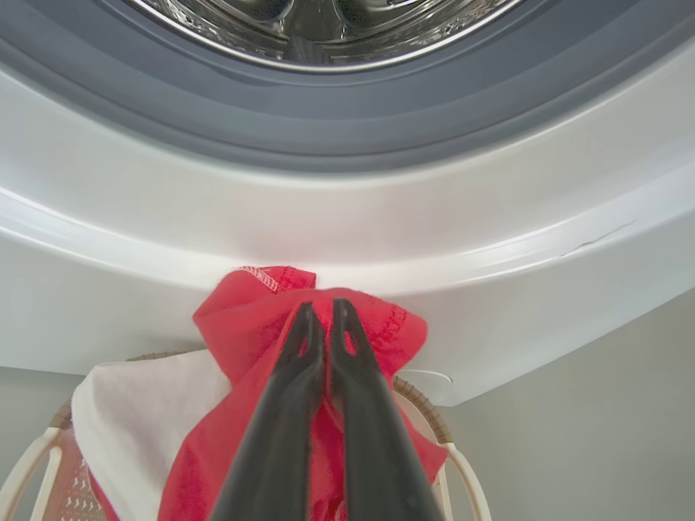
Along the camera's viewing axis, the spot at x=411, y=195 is 18.6cm out.
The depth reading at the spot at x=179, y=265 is 22.3cm.
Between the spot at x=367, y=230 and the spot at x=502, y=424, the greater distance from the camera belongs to the spot at x=502, y=424.
